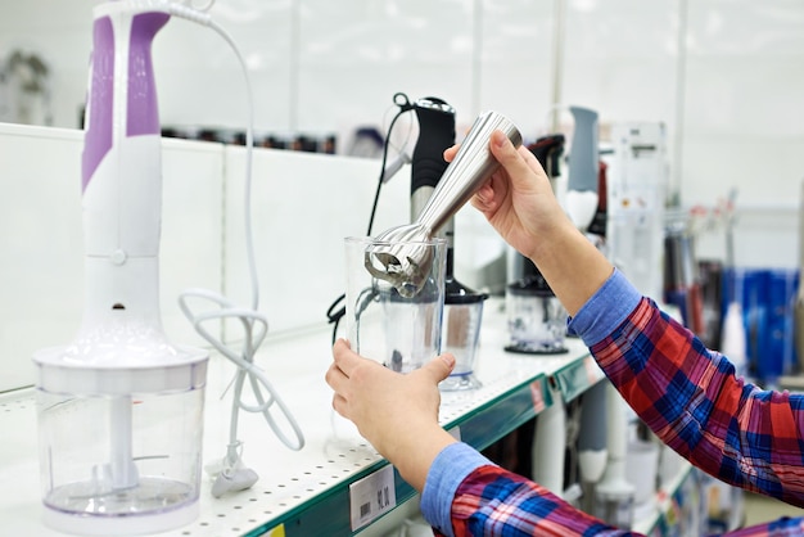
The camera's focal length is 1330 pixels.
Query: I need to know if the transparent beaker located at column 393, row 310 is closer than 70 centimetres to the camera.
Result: no
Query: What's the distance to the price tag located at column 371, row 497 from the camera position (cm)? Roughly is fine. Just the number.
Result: 124
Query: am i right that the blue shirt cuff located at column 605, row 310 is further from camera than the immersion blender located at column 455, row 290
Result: no
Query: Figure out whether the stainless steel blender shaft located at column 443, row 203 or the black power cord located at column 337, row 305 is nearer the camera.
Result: stainless steel blender shaft
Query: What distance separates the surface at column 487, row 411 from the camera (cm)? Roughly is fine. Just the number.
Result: 151
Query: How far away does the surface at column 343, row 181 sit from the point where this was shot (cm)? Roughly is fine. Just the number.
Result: 203
